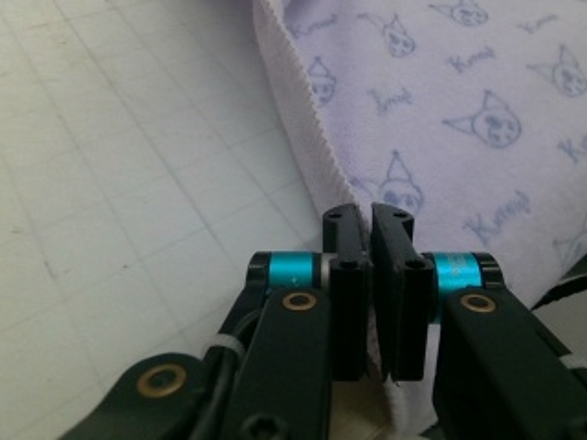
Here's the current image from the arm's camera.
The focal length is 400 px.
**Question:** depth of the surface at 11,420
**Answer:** approximately 9.1 cm

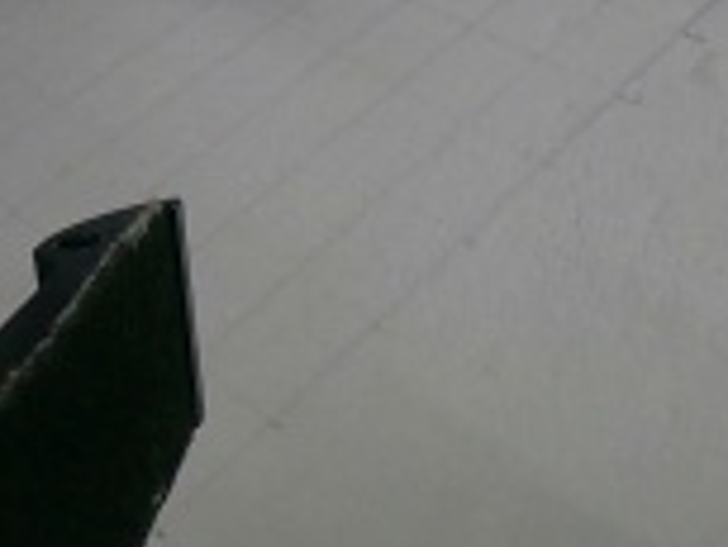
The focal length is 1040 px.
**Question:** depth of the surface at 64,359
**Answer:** approximately 8.0 cm

